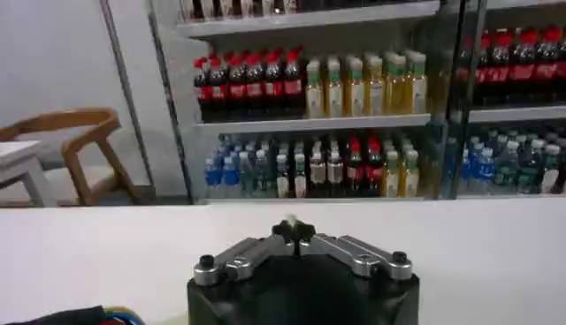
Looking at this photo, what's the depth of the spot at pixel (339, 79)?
about 41.1 in
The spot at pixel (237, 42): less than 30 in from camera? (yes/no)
no
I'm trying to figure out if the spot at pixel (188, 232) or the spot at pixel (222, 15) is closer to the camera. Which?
the spot at pixel (188, 232)
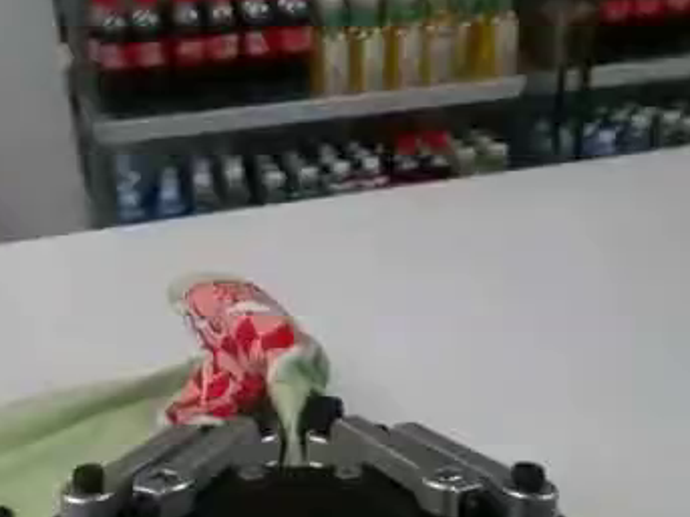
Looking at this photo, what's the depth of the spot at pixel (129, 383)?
about 13.9 in
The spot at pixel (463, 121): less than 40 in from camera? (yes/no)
no
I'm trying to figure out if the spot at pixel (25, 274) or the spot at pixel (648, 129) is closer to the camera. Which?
the spot at pixel (25, 274)
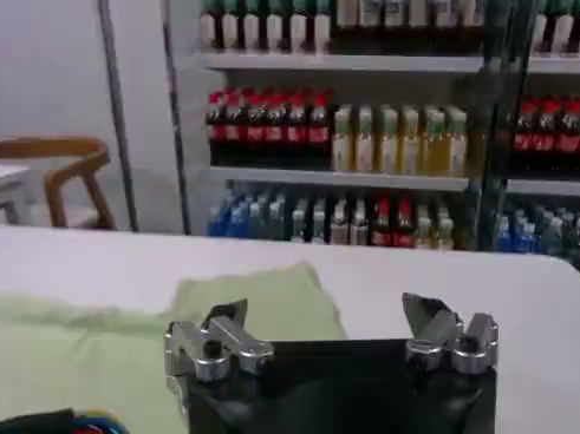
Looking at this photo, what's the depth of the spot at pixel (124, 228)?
about 86.4 in
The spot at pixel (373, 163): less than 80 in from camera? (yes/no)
yes
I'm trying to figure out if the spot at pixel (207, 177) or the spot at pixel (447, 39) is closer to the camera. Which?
the spot at pixel (447, 39)
